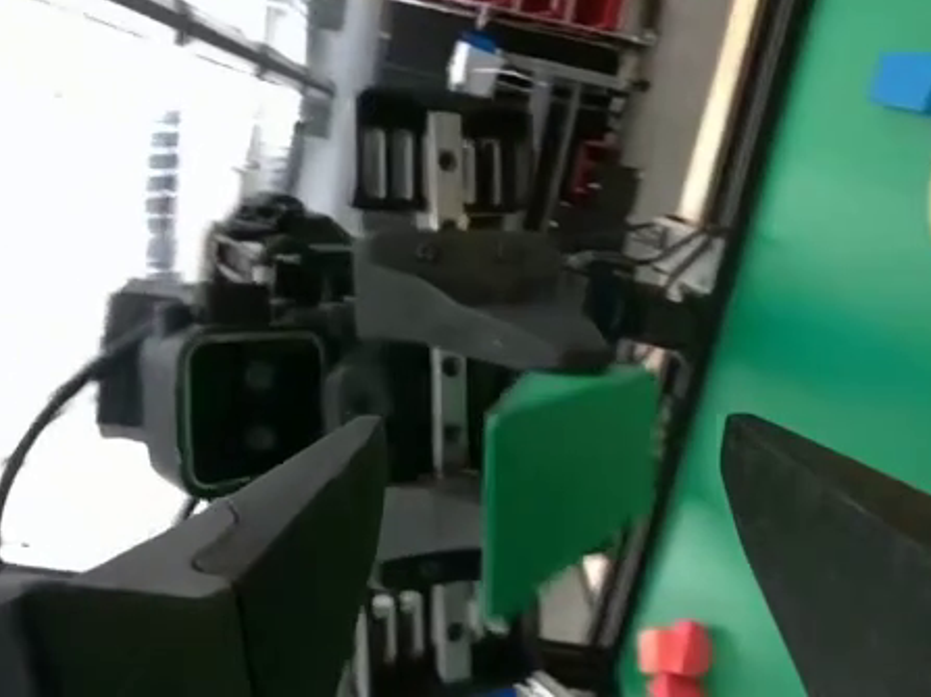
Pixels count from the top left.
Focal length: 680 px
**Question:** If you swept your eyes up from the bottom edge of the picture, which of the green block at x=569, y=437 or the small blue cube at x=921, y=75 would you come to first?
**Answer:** The green block.

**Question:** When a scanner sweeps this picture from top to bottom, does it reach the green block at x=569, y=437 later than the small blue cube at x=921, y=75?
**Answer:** Yes.

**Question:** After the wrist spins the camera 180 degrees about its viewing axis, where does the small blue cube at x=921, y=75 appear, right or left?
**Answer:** Left.

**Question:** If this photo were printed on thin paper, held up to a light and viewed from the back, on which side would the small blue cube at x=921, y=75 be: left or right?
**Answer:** Left.

